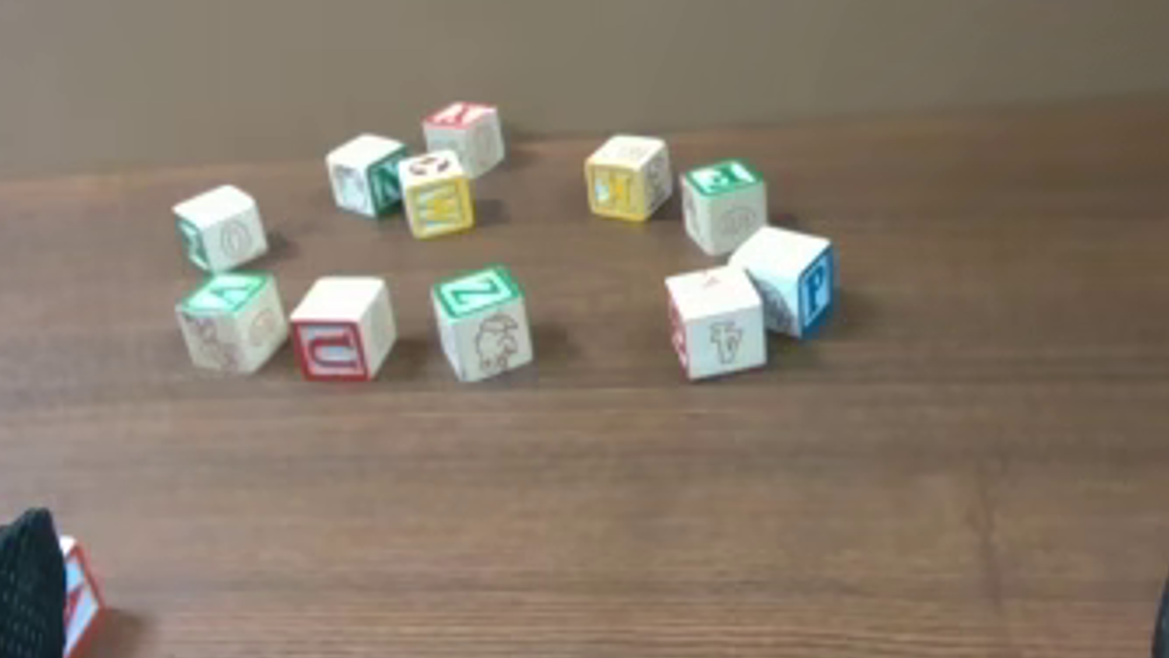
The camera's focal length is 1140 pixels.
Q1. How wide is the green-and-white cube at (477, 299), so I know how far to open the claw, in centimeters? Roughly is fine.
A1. 3

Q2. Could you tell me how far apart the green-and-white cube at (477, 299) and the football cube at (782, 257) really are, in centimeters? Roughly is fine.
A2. 12

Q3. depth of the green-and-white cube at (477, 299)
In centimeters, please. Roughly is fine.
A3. 44

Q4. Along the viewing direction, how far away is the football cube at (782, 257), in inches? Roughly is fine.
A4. 17

